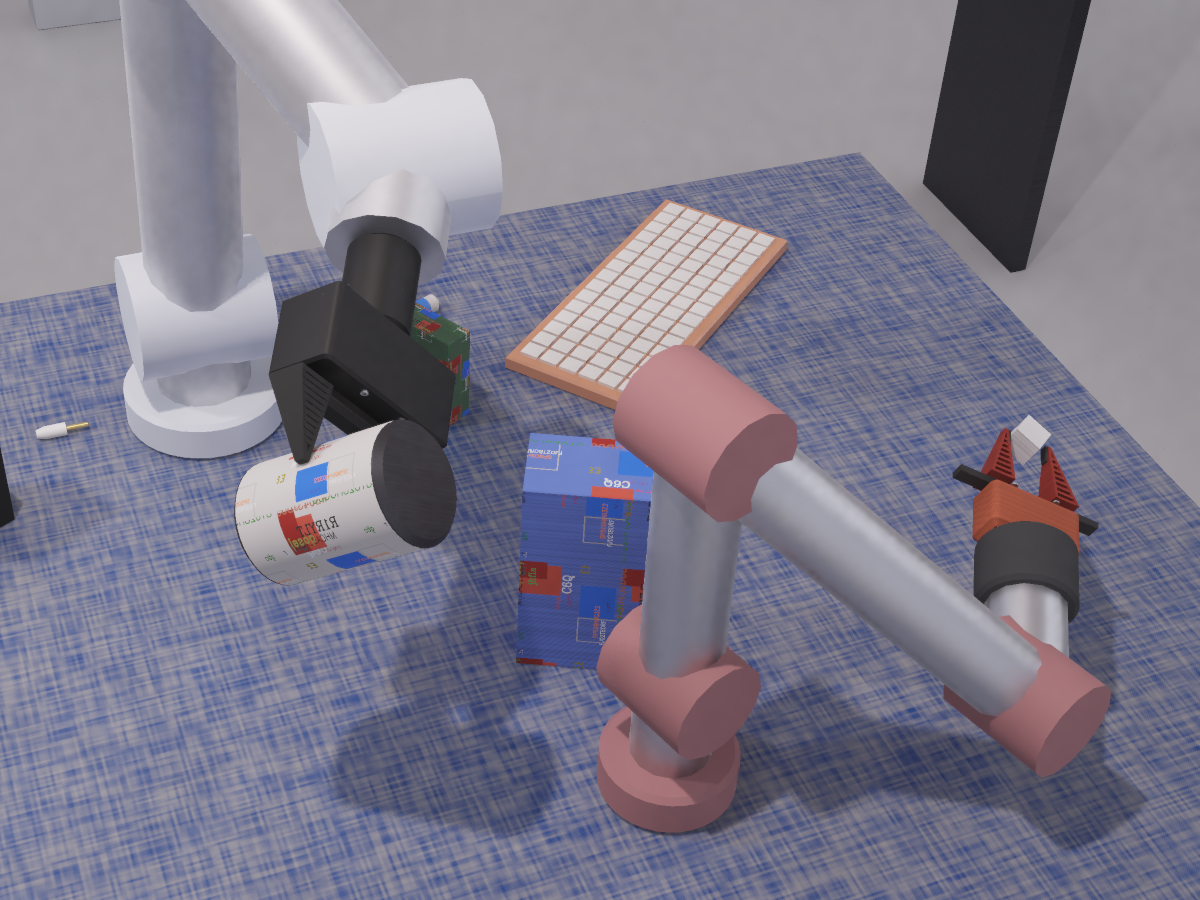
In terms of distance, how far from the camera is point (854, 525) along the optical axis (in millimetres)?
1087

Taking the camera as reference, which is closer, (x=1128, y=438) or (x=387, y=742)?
(x=387, y=742)

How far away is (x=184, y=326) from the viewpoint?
1417 mm

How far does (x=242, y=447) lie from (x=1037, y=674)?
26.11 inches

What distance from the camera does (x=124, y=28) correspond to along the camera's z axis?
1.25 metres

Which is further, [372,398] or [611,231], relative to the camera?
[611,231]

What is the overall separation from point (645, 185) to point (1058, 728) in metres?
2.56

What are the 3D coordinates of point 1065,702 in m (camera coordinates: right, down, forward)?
(0.290, 0.157, 1.155)

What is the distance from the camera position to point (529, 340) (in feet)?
5.28

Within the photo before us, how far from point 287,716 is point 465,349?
36.0 centimetres

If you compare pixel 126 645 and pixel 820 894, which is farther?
pixel 126 645

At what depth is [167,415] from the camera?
147.2 cm

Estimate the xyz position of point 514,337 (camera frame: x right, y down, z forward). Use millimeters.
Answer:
(-75, -99, 1635)

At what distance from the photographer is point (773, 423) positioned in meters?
1.03

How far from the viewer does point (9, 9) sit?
4.02m

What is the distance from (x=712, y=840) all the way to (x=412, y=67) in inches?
115.80

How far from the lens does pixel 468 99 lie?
3.832ft

